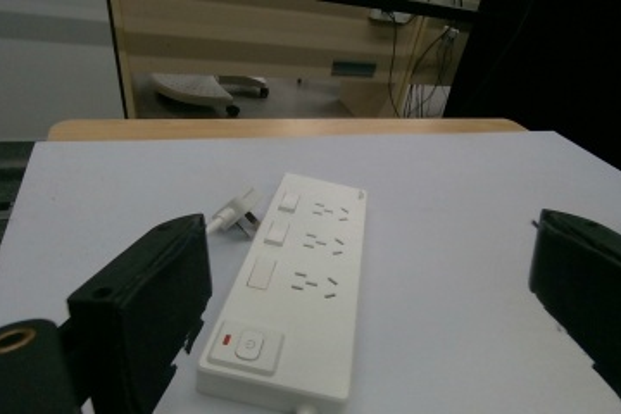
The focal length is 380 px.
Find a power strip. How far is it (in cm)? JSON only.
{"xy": [276, 359], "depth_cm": 21.2}
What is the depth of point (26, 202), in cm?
30.5
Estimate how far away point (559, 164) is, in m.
0.586
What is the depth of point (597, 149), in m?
1.131
